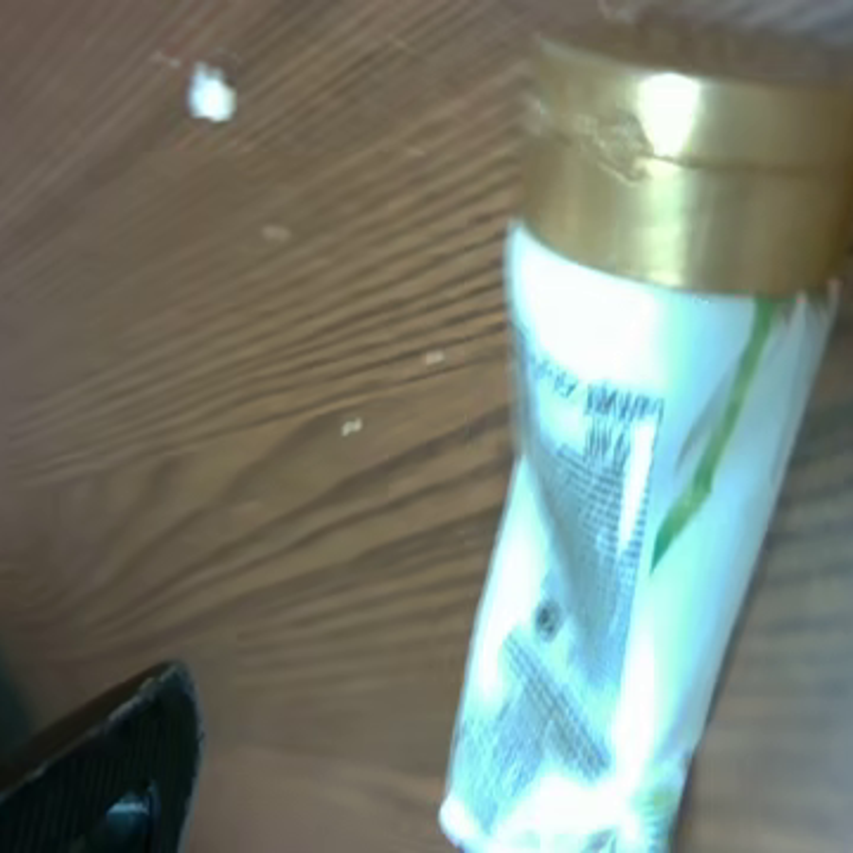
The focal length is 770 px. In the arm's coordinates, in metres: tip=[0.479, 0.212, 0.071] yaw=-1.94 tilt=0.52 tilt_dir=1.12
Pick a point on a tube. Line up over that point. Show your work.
Tube: pixel (707, 133)
Going straight down, the gripper lands at: (639, 573)
Gap right in the image ≈ 0.005 m
Gap up in the image ≈ 0.065 m
Image right, in the arm's axes = (cos(yaw), sin(yaw)) = (cos(-1.94), sin(-1.94)) = (-0.361, -0.933)
Image up, in the arm's axes = (-sin(yaw), cos(yaw)) = (0.933, -0.361)
Move = gap right × image right + gap up × image up = 0.005 × (-0.361, -0.933) + 0.065 × (0.933, -0.361) = (0.059, -0.028) m
Goal = tip + move = (0.479, 0.212) + (0.059, -0.028) = (0.538, 0.184) m
Length of the move = √(0.059² + (-0.028)²) = 0.065 m
Lined up before moving (within 0.02 m)? 0.065 ≥ 0.02, so no
